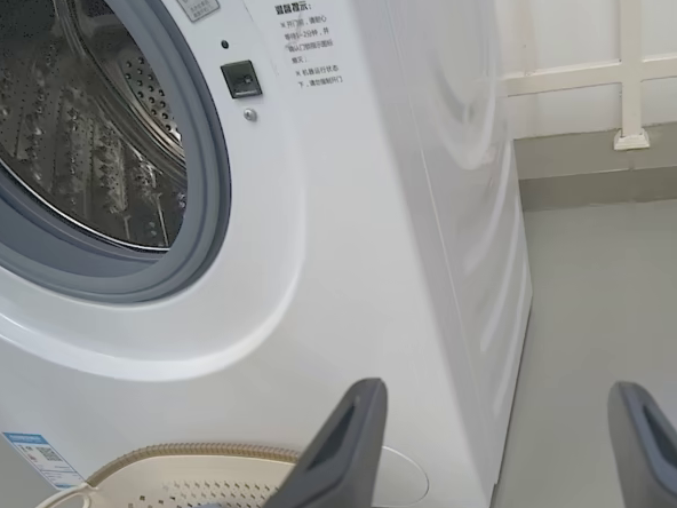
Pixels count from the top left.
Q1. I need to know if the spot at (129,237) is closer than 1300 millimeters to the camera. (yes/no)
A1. Yes.

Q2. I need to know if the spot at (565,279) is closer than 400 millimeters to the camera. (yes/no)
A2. No.

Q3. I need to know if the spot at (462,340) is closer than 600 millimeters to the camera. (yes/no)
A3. Yes.

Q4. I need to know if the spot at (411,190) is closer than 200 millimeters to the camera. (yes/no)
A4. No.

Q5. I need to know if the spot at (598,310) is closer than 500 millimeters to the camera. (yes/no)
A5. No.

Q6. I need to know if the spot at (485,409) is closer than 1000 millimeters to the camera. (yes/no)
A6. Yes.

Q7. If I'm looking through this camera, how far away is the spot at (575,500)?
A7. 519 millimeters.

